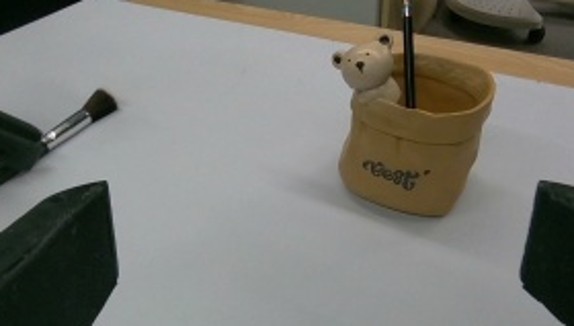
The spot at pixel (19, 68) is how far from the camera in cm? 48.7
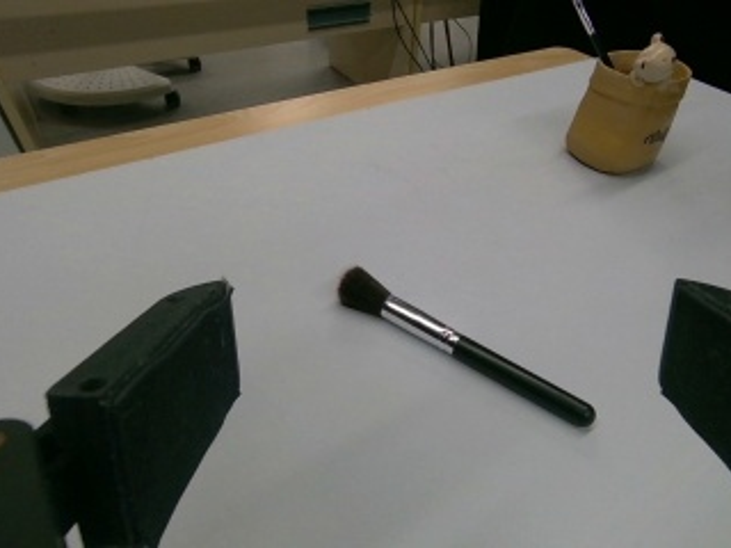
The spot at pixel (250, 254) is how far from the camera in cm? 32.0
